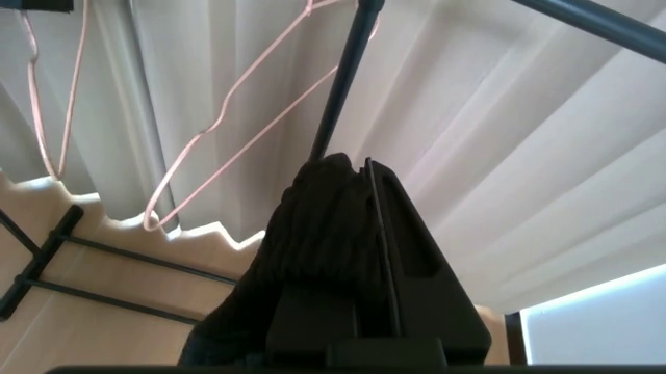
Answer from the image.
Prompt: Tell me the distance from the camera to point (542, 328). Use centimetres.
Response: Maybe 128.4 centimetres.

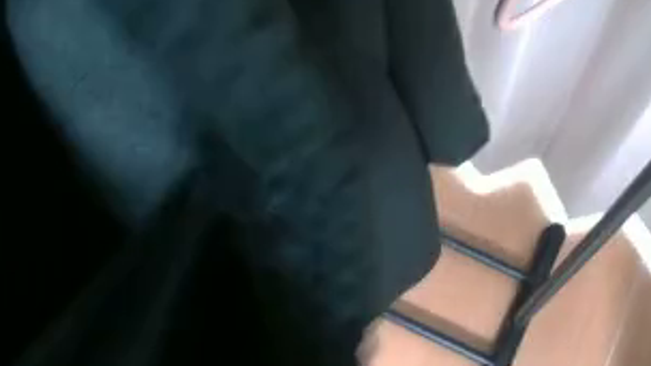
Prompt: Tell me the distance from the camera to point (508, 155). Use centimetres.
Response: Maybe 123.5 centimetres.

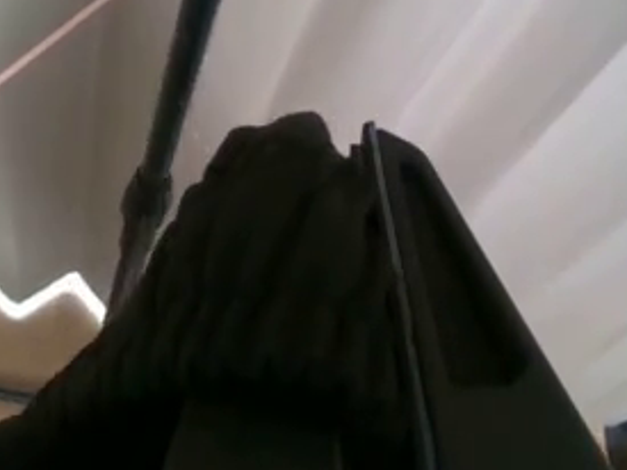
Prompt: Tell me the distance from the camera to point (42, 295). Use centimetres.
Response: Maybe 131.4 centimetres.

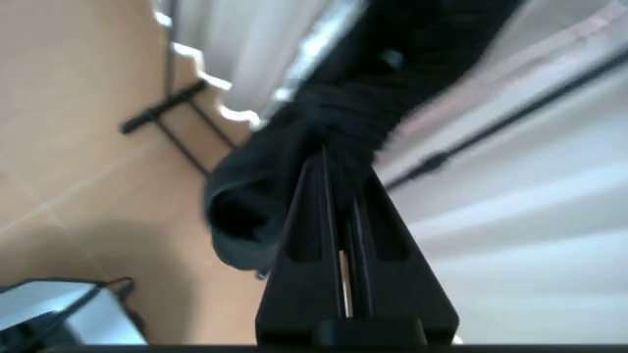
Prompt: Tell me the distance from the camera to point (62, 164). Use centimetres.
Response: Maybe 111.0 centimetres.

